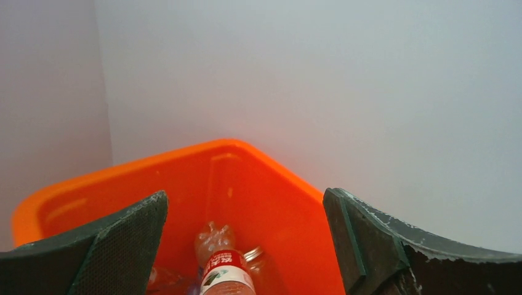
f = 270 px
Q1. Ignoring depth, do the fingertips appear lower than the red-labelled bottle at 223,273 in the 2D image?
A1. No.

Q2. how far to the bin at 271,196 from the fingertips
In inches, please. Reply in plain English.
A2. Distance from the claw tips to the bin at 271,196 is estimated at 10.0in.

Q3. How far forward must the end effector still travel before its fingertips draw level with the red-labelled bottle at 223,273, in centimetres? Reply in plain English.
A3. The fingertips would draw level with the red-labelled bottle at 223,273 after a forward move of 1.1cm.

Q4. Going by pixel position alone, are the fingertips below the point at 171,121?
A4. Yes.

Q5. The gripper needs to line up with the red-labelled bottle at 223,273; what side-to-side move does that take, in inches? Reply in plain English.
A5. For the fingers to line up with the red-labelled bottle at 223,273, the hand should shift 1.5in left.

